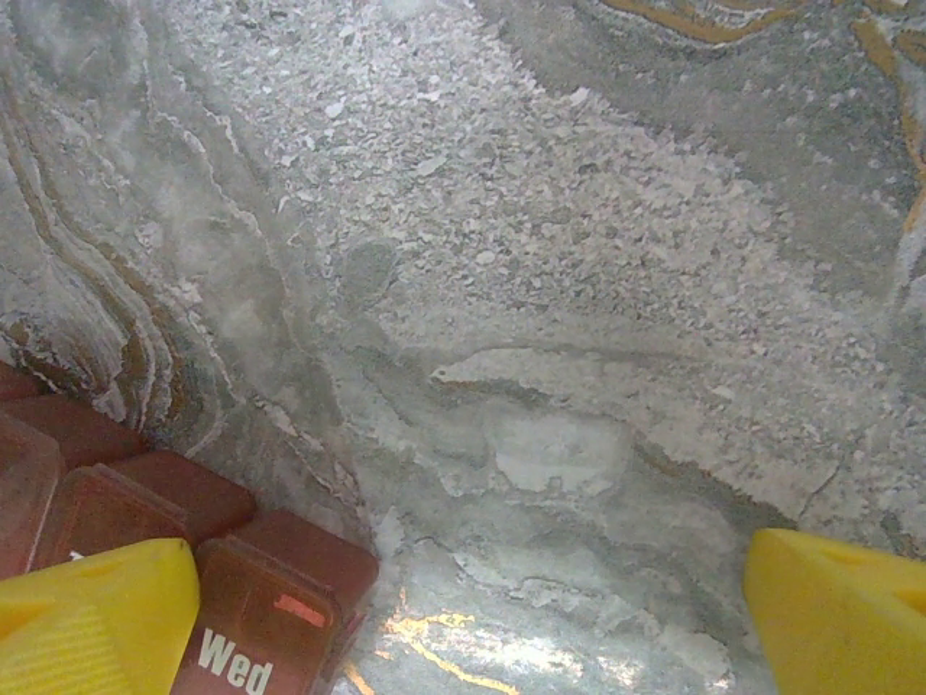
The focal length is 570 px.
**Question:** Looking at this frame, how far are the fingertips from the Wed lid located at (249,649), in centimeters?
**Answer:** Approx. 4.0 cm.

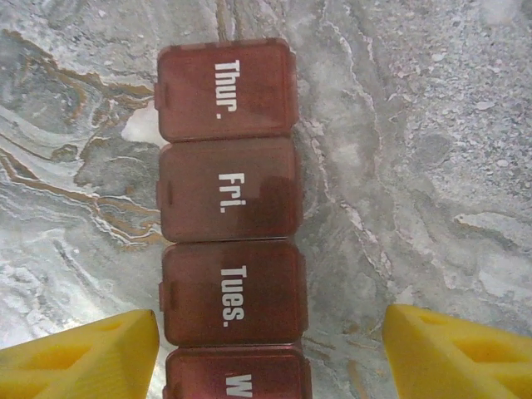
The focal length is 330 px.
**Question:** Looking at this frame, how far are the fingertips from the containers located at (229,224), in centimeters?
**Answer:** Approx. 3.1 cm.

